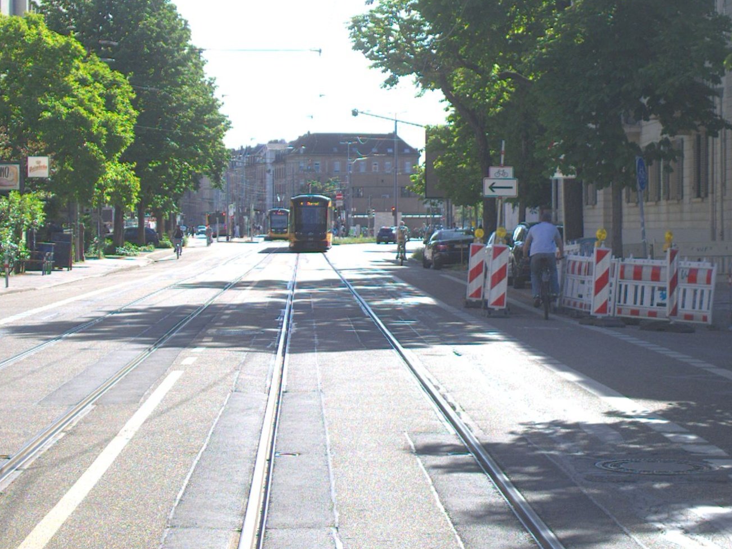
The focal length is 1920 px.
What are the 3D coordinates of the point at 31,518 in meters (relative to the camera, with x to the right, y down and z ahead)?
(-1.76, 1.28, 10.13)

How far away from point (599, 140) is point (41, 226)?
33.0 m

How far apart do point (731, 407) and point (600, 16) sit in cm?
2054

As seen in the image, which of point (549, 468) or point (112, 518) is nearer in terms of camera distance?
point (112, 518)

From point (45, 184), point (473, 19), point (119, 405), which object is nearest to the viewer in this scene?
point (119, 405)

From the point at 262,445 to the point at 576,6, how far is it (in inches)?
1190

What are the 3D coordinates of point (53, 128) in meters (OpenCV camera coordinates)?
(-12.30, -5.68, 75.33)

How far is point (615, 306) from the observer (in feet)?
101

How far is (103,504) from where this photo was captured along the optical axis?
10612mm

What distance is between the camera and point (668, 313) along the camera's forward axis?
3193 centimetres

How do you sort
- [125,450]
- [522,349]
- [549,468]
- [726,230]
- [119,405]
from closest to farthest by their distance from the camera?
[549,468] < [125,450] < [119,405] < [522,349] < [726,230]

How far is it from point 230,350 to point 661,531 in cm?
1368

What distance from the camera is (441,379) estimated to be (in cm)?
1934

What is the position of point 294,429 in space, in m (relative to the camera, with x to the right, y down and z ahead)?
(-0.54, 1.17, 14.64)

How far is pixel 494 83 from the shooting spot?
5141cm

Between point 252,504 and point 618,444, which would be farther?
point 618,444

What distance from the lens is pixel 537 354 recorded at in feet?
73.8

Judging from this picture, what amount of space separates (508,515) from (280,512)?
1332mm

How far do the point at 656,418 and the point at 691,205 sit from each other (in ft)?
129

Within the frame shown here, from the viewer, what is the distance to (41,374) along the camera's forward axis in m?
19.6

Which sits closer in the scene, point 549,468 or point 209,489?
point 209,489

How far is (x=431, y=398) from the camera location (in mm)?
17147

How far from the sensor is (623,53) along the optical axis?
3669 cm
